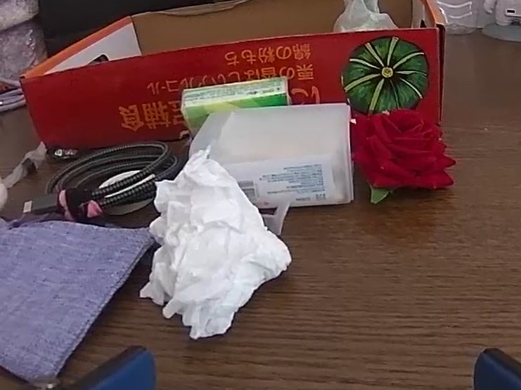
For the red cardboard box at column 113, row 89 to end up at the red rose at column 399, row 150, does it shift right or left?
1: left 2: right
Answer:
2
Which way must the red rose move to reach the white plastic box at column 289, row 156, left or right?
1: right 2: left
Answer:
2
Which horizontal direction does the red rose take toward the tissue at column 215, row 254 in this image, right or left?
1: right 2: left
Answer:
2
Does the red rose measure under 3 centimetres across?
1: Yes 2: No
Answer:
2
Is the red cardboard box at column 113, row 89 supposed to come closer to the camera or go farther from the camera to get to the tissue?
1: closer 2: farther
Answer:
1
Which direction on screen, down or up, brings the tissue to the red rose?
1: up 2: down
Answer:
1
Using the tissue as the anchor, which vertical direction in the image is the red cardboard box at column 113, row 89? Choose up or down.
1: up 2: down
Answer:
1
